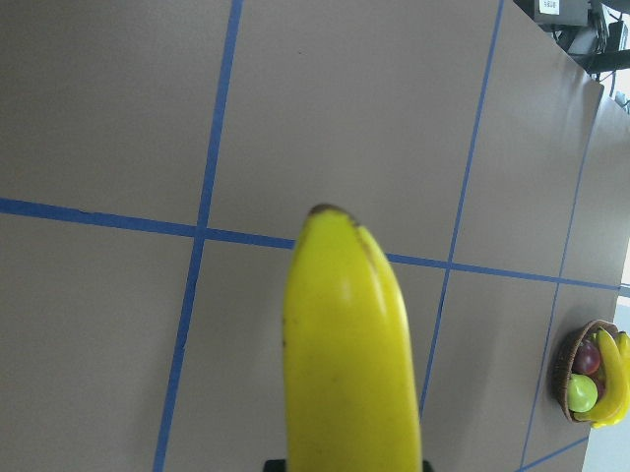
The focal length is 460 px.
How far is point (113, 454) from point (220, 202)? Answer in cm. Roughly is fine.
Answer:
That's roughly 23 cm.
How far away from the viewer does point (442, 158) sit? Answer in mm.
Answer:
Maybe 613 mm.
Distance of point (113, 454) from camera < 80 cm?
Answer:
yes
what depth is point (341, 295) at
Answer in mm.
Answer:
Depth: 119 mm.
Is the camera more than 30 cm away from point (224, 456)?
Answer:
yes
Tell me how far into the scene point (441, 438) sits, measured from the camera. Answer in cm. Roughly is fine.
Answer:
72 cm, roughly.
